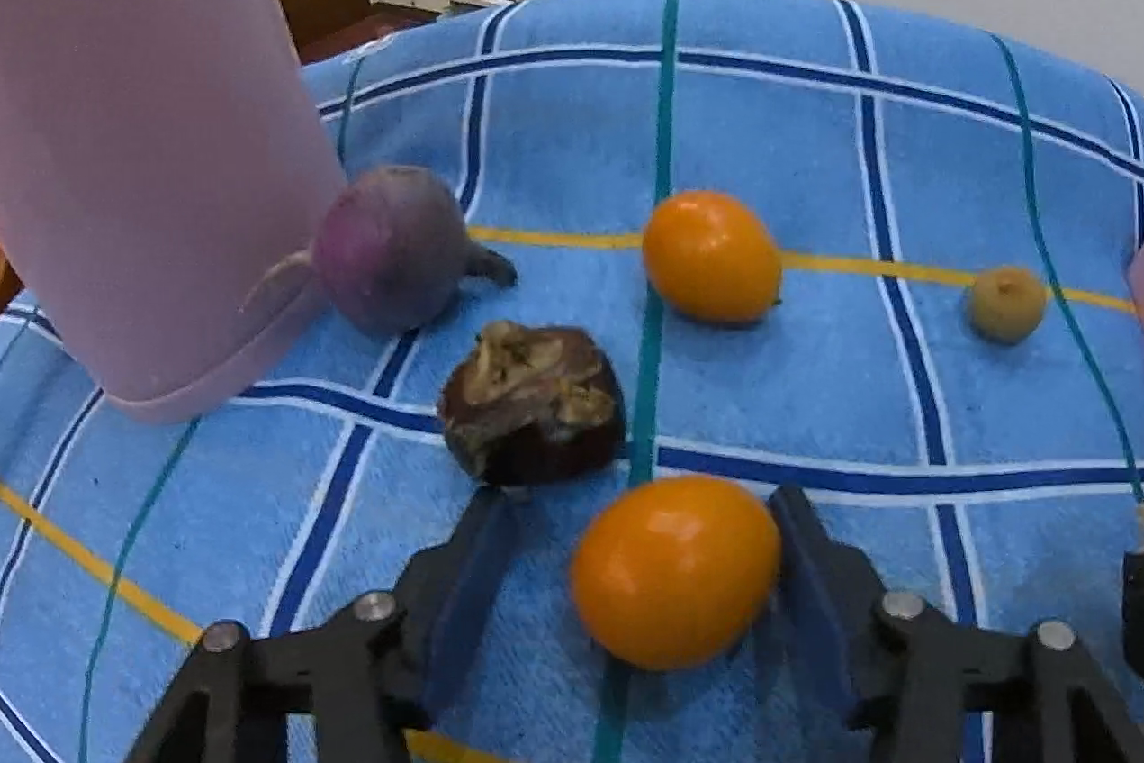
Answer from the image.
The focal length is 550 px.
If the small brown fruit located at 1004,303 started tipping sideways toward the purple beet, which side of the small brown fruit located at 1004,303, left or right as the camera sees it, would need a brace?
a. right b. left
b

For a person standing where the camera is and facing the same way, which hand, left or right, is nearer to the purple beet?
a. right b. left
b

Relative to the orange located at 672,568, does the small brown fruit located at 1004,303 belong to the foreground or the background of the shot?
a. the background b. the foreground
a

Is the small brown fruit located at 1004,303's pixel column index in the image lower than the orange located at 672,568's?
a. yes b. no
b

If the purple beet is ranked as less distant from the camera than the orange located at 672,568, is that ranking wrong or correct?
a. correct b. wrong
b

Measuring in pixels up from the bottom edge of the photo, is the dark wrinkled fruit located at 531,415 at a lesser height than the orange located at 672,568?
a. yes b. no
b

